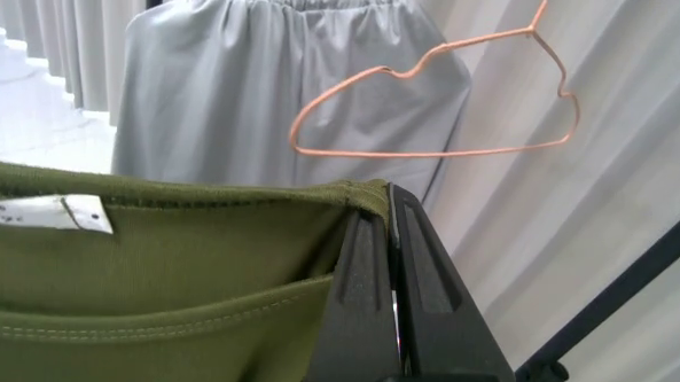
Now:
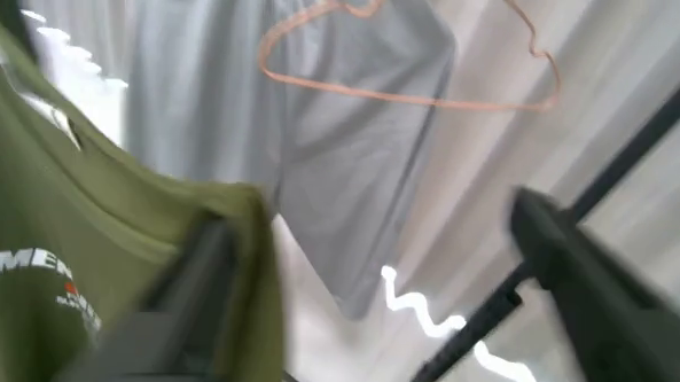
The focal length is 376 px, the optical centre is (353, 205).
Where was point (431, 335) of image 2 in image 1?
hidden
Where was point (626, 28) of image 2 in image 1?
[634, 60]
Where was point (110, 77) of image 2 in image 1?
[87, 109]
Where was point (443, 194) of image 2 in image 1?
[446, 227]
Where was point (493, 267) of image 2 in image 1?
[501, 303]
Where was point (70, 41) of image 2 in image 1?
[48, 70]
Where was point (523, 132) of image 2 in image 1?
[530, 164]
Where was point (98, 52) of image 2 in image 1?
[77, 81]
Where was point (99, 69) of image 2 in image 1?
[78, 99]
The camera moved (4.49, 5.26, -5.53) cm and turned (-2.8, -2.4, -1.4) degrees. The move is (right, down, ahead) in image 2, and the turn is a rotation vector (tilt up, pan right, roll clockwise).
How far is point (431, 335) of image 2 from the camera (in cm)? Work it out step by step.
Match in image 1: hidden, so can't triangulate
Estimated depth ≈ 130.3 cm
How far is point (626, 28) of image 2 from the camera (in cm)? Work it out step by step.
Match in image 1: (634, 60)
Lens distortion: small
Corrected for the turn = (634, 60) rotated by (2.8, 2.4, 1.4) degrees = (669, 41)
Disparity in x = 669 - 626 = 43 px
Pixels from centre = 669 - 353 = 316 px
Depth = (focal length × move right - pixels from centre × move ahead) / disparity = (376 × 4.49 - 316 × (-5.53)) / 43 = (1688.24 - (-1747.48)) / 43 = 3435.72 / 43 = 79.9 cm
